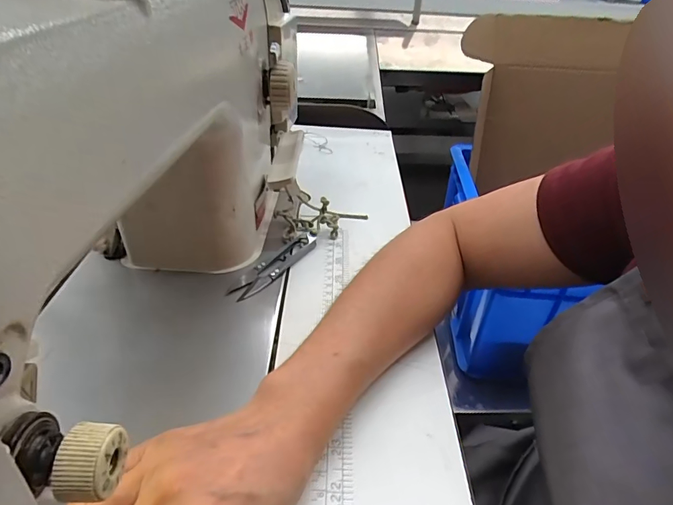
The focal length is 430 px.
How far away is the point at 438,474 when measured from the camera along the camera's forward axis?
0.809 ft

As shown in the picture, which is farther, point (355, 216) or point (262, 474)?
point (355, 216)

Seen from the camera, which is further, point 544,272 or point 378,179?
point 378,179

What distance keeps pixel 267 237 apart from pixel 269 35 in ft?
0.616

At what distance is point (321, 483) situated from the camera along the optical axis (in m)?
0.240

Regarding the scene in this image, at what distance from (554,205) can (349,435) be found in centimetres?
19.7

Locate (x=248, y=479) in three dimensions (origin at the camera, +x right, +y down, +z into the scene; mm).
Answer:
(-40, 103, 196)

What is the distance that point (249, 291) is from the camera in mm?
356

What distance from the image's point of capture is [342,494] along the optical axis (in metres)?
0.235

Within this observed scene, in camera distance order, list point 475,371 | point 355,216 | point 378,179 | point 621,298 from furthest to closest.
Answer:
point 475,371 > point 378,179 > point 355,216 > point 621,298

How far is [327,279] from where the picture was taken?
377 millimetres

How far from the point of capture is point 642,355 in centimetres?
20.4

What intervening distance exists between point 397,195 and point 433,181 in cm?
126.9

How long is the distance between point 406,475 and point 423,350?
0.092m

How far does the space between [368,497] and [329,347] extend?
8.4 cm

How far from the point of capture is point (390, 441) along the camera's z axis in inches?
10.30

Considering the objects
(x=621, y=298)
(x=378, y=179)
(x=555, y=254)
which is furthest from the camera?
(x=378, y=179)

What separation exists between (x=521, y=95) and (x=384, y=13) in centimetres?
41.9

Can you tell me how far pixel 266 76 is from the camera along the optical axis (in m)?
0.373

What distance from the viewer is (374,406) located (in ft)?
0.917

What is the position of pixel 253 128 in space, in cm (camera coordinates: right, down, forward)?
(-8.3, -12.3, 42.8)

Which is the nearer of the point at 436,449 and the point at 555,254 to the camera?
the point at 436,449

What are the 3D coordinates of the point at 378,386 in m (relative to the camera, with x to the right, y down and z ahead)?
(0.028, 0.091, 0.291)
